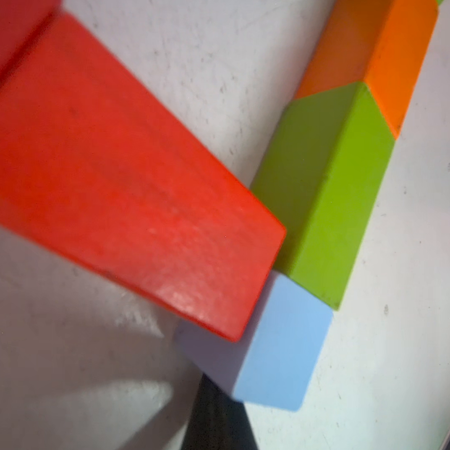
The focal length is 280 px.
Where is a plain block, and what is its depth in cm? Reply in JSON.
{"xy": [261, 368], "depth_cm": 6.9}
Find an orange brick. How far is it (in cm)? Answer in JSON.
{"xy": [376, 36], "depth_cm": 8.9}
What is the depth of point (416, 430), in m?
0.225
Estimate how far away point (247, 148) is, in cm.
9.3
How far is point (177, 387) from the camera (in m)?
0.088
